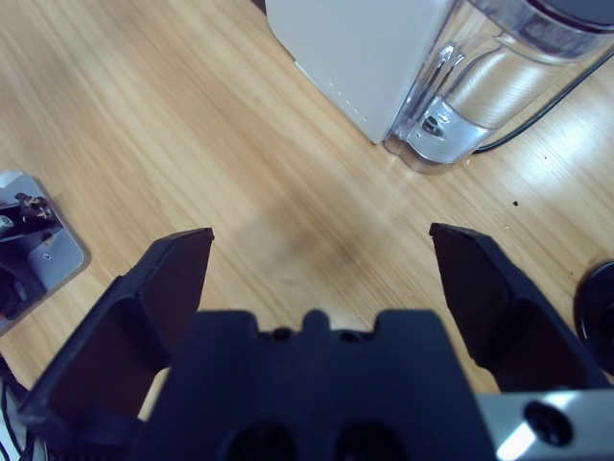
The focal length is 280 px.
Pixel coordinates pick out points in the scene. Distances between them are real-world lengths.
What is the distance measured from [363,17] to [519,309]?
0.20 metres

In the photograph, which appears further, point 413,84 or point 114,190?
point 114,190

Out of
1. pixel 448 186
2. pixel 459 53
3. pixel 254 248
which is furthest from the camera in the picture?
pixel 448 186

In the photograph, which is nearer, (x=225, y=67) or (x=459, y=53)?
(x=459, y=53)

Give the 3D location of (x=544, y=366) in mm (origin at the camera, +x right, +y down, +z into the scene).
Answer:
(54, 29, 67)

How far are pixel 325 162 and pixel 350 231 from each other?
0.07 meters

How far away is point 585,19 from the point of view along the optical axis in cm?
11.5

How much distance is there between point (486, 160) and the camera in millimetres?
285

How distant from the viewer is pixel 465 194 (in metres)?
0.28

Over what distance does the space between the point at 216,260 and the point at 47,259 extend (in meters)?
0.14

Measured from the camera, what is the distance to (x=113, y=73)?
0.29 m

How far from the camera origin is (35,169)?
263 millimetres

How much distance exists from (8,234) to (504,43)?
1.177 ft

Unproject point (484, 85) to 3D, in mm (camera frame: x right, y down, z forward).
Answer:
(101, -95, 169)

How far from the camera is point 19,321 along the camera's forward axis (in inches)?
9.29

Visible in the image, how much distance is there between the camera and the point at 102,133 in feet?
0.89

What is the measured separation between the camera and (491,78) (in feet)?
0.53

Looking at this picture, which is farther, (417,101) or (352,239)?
(352,239)

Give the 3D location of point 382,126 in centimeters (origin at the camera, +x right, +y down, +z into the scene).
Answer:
(6.0, -10.5, 25.4)

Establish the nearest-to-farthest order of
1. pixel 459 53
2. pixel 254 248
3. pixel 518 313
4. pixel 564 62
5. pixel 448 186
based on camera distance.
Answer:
pixel 518 313, pixel 564 62, pixel 459 53, pixel 254 248, pixel 448 186

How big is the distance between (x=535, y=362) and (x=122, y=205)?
306mm

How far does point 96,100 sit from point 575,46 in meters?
0.38

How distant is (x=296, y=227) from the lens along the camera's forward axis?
0.26 meters
